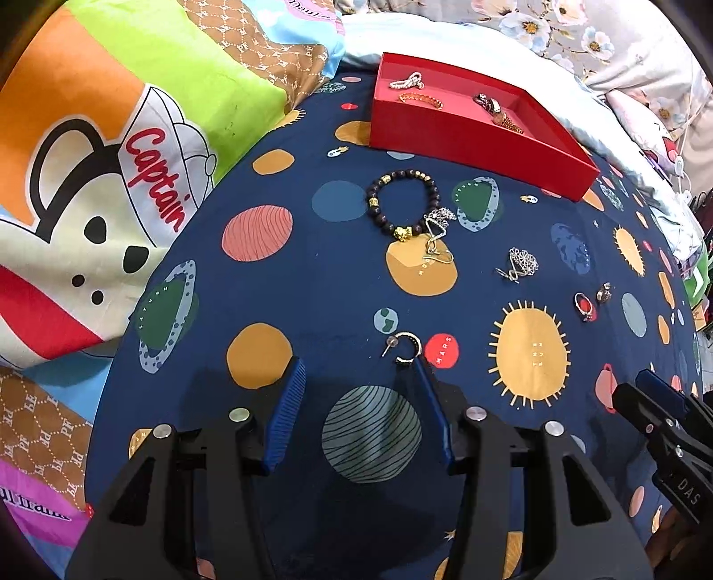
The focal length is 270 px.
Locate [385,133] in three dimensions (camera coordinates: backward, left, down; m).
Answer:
(-0.207, -0.025, -0.134)

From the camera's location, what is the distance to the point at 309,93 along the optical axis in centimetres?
29.2

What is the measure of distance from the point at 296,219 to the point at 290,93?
0.683 feet

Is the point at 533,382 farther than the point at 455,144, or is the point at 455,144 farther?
the point at 455,144

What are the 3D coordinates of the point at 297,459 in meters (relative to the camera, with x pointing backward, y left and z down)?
(-0.109, 0.028, 0.080)

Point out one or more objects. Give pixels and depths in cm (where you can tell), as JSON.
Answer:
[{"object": "dark bead bracelet", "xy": [403, 205]}, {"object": "hoop earring", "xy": [406, 348]}, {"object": "small gold earring", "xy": [604, 292]}, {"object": "stone ring", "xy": [584, 306]}, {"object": "bright cartoon-monkey quilt", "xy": [112, 179]}, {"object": "red tray", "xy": [468, 143], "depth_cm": 20.1}]

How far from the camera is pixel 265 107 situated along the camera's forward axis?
219mm

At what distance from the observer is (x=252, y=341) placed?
0.444 ft

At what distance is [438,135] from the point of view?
0.20 metres

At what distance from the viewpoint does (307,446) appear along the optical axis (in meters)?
0.11

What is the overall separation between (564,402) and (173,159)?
310 mm

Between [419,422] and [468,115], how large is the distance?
363mm

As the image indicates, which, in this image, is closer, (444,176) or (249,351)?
(249,351)

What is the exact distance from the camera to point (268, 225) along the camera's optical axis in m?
0.17

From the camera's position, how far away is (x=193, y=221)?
175 mm

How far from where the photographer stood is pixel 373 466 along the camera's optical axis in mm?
110

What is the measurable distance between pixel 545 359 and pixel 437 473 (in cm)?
9.8
